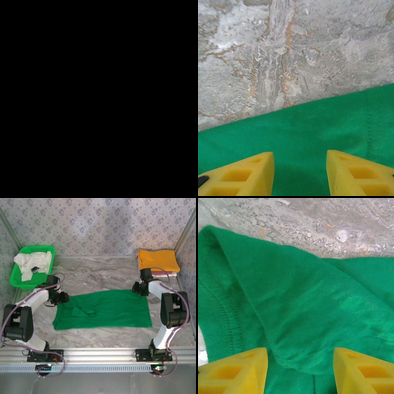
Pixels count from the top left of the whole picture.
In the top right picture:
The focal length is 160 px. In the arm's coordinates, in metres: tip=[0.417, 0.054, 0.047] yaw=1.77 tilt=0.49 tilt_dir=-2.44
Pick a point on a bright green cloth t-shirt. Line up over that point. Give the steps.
Bright green cloth t-shirt: pixel (302, 134)
Going straight down, the gripper lands at: (308, 144)
Gap right in the picture ≈ -0.005 m
Gap up in the picture ≈ 0.008 m
Picture right, in the arm's axes = (cos(yaw), sin(yaw)) = (cos(1.77), sin(1.77)) = (-0.198, 0.980)
Picture up, in the arm's axes = (-sin(yaw), cos(yaw)) = (-0.980, -0.198)
Move = gap right × picture right + gap up × picture up = -0.005 × (-0.198, 0.980) + 0.008 × (-0.980, -0.198) = (-0.007, -0.006) m
New position = tip + move = (0.417, 0.054) + (-0.007, -0.006) = (0.410, 0.048) m
Length of the move = √((-0.007)² + (-0.006)²) = 0.009 m
Lined up to begin with (within 0.02 m)? 0.009 < 0.02, so yes
